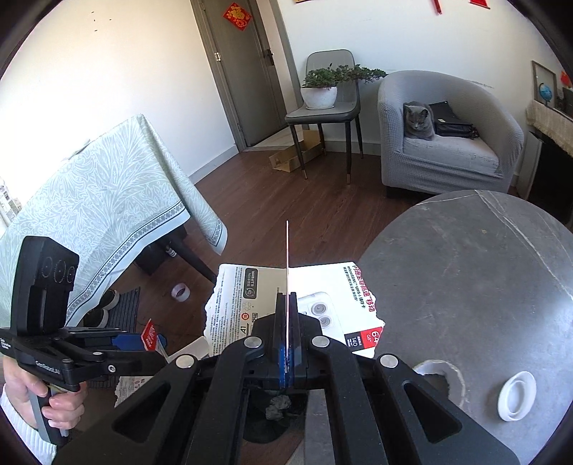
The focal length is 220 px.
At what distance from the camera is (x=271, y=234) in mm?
1080

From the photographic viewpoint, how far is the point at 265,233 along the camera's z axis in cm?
109.2

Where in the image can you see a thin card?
(287, 257)

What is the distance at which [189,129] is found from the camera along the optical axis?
167.4 centimetres

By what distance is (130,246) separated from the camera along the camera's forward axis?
0.420 meters

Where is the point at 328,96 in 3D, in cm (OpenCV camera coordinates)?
(24.6, -84.2, 106.1)

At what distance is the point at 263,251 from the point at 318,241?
0.824ft

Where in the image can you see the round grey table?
(476, 271)

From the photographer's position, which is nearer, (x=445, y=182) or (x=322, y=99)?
(x=445, y=182)

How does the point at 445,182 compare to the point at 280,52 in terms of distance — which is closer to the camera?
the point at 445,182

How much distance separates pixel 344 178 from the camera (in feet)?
4.312

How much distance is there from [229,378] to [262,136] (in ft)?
8.551

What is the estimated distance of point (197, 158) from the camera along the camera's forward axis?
1838 mm

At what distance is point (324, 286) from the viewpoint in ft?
0.457

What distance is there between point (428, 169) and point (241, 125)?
1923 millimetres

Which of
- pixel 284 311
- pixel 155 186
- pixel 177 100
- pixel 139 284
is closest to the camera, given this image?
pixel 284 311

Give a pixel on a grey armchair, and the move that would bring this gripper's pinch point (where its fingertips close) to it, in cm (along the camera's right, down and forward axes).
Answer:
(447,157), offset (68.0, -39.1, 56.5)

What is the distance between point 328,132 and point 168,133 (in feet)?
4.395

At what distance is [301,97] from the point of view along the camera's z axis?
1449 millimetres

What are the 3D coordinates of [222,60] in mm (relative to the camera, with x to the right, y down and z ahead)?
(-629, -1798, 1563)
